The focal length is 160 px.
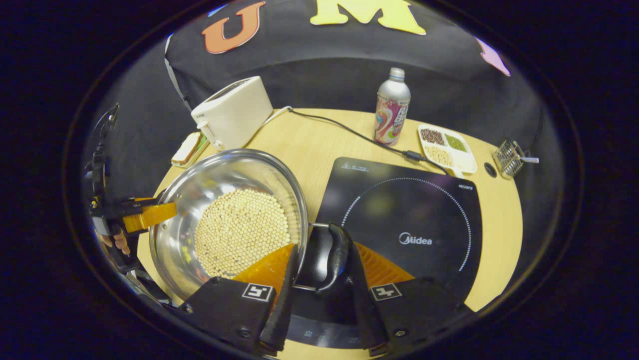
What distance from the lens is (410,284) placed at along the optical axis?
61 mm

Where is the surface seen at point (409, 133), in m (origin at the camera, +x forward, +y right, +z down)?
(0.349, 0.228, -0.147)

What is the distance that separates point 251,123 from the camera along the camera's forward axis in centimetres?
36.8

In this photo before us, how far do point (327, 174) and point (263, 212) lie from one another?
14.4 centimetres

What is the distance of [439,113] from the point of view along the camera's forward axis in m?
0.398

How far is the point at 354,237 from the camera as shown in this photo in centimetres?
18.5

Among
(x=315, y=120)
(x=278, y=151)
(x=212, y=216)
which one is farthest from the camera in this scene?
(x=315, y=120)

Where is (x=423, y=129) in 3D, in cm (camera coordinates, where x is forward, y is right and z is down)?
(34.0, 27.2, -16.4)

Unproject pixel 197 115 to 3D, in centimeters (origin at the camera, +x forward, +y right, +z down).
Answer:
(25.7, -28.7, -18.1)

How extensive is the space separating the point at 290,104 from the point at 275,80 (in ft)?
0.432

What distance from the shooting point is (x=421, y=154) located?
0.998 ft

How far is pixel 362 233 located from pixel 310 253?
2.76 inches

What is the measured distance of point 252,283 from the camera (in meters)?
0.072

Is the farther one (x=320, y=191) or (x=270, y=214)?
(x=320, y=191)

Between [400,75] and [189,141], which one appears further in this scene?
[189,141]

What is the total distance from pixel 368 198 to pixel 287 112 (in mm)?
409

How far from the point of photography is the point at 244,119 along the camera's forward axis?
1.109 feet

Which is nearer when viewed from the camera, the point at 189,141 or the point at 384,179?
the point at 384,179

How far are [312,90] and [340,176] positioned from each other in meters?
0.435

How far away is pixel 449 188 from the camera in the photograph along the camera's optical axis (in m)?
0.199

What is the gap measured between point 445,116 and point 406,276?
0.611 metres

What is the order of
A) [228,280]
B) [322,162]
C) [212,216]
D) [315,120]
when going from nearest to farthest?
[228,280] → [212,216] → [322,162] → [315,120]

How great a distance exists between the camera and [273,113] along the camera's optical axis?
0.461 meters
